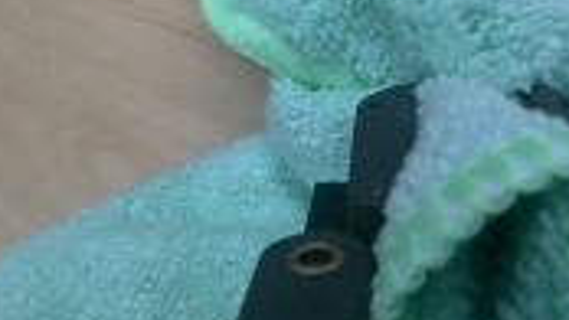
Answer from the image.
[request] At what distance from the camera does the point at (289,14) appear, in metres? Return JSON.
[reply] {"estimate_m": 0.135}
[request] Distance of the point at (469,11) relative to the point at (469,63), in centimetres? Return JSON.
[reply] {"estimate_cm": 1.0}
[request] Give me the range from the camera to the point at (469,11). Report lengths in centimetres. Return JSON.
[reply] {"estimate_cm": 11.7}
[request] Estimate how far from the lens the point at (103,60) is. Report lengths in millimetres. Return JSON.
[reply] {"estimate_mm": 204}
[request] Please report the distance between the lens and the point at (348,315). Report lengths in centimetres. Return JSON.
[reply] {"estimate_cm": 6.5}
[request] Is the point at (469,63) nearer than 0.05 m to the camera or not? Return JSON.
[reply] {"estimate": false}
